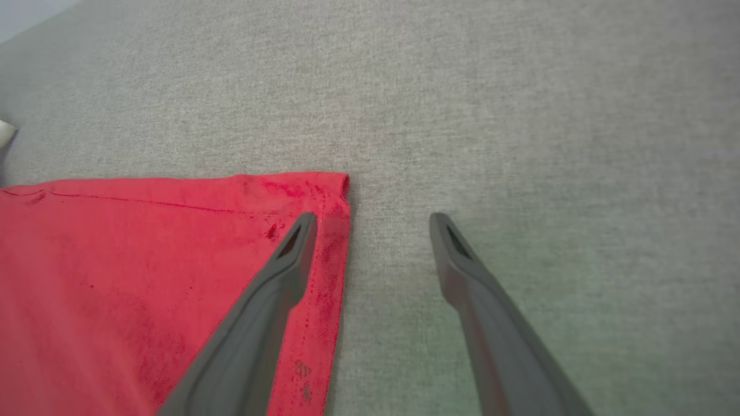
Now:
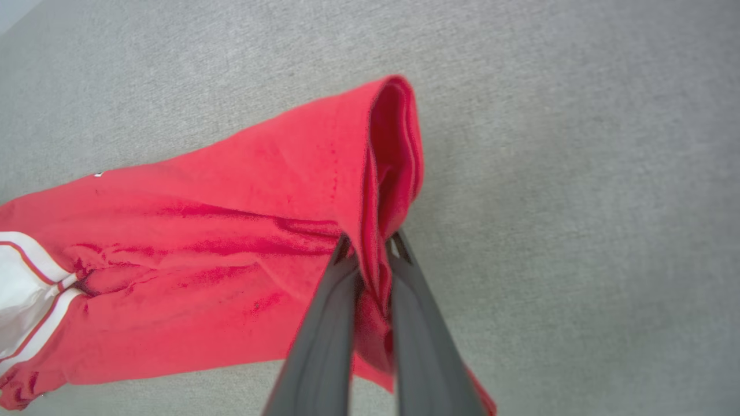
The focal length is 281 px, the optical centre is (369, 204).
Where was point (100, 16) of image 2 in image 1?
[143, 55]
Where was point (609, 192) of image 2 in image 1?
out of view
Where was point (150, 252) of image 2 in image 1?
out of view
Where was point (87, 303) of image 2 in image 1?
out of view
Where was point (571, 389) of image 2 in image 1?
out of view
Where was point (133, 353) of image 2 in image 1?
out of view
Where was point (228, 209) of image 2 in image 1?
out of view
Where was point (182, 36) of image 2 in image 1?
[256, 136]
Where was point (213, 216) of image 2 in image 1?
out of view
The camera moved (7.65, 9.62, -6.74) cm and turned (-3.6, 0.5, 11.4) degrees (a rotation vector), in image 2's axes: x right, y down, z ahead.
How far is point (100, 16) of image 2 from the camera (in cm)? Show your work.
Match in image 1: (143, 55)
Lens distortion: too large to triangulate
Estimated depth ≈ 24.8 cm
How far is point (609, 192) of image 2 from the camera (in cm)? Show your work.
Match in image 1: out of view, so can't triangulate
Estimated depth ≈ 13.1 cm
